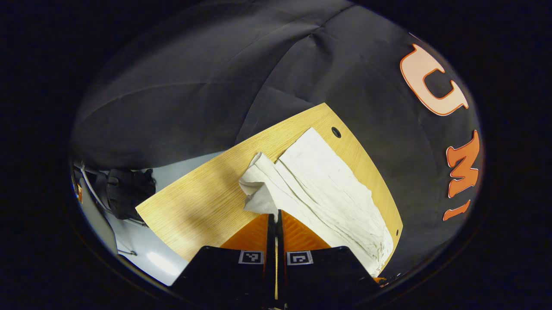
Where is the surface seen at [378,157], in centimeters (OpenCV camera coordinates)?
(49.9, 0.0, 53.7)

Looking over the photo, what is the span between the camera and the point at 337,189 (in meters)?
0.35

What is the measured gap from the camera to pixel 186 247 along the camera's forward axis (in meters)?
0.14

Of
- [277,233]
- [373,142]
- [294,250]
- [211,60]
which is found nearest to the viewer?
[294,250]

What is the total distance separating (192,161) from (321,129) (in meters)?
0.81

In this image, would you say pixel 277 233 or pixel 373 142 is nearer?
pixel 277 233

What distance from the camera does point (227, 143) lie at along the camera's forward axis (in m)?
0.85

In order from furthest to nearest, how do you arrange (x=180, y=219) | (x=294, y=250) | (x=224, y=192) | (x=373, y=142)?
1. (x=373, y=142)
2. (x=224, y=192)
3. (x=180, y=219)
4. (x=294, y=250)

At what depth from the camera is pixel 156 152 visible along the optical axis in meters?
0.52

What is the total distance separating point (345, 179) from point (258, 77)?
19.68 inches

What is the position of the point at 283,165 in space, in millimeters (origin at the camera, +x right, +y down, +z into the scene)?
(16, 18, 298)

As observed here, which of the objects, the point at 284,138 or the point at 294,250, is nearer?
the point at 294,250

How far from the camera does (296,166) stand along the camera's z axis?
0.32m

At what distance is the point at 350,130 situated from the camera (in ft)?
1.90

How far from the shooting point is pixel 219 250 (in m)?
0.06

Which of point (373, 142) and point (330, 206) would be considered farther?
point (373, 142)

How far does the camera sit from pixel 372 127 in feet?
1.58

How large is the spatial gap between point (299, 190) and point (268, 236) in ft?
0.68

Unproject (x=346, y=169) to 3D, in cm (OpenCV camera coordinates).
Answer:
(23.2, 4.3, 40.6)

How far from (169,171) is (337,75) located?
1103mm

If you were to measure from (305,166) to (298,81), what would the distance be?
415 mm

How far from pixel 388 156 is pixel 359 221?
1.267 ft

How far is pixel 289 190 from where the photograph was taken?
0.28 meters
